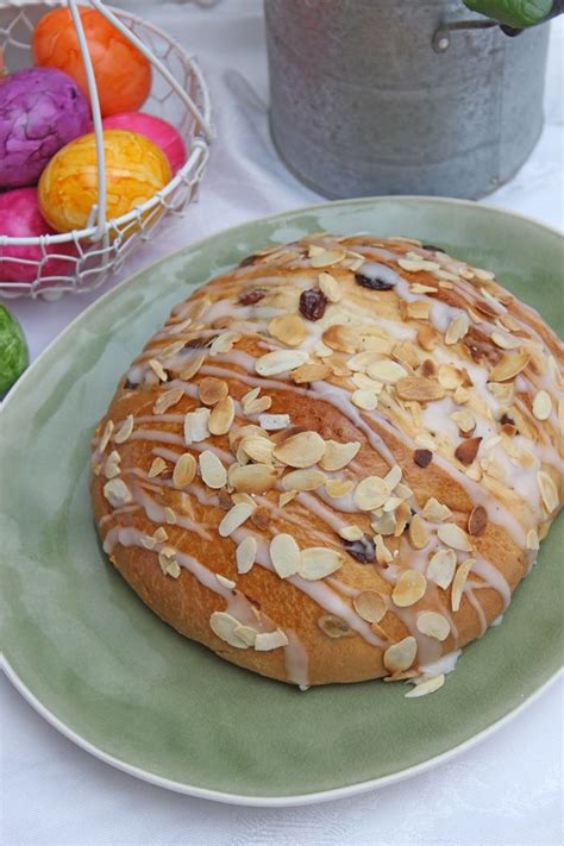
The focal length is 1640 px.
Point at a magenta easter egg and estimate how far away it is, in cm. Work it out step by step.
Location: (152, 133)
Edge pixels: (112, 114), (185, 152)
Size in pixels = √((185 − 112)² + (152 − 114)²) = 82 px
Real size ≈ 3.7 cm
Distance from the camera = focal length × real size / size in pixels = 1640 × 3.7 / 82 = 74.0 cm
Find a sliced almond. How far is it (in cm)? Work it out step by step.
Location: (461, 582)
Edge pixels: (452, 609), (468, 558)
Size in pixels = √((468 − 452)² + (609 − 558)²) = 53 px
Real size ≈ 2.0 cm
Distance from the camera = focal length × real size / size in pixels = 1640 × 2.0 / 53 = 61.9 cm
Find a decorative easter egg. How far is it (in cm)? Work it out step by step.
Location: (82, 177)
Edge pixels: (39, 201), (163, 154)
Size in pixels = √((163 − 39)² + (201 − 154)²) = 133 px
Real size ≈ 5.7 cm
Distance from the camera = focal length × real size / size in pixels = 1640 × 5.7 / 133 = 70.3 cm
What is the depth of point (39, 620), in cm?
62.9
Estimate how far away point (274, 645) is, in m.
0.595
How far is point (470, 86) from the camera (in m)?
0.724
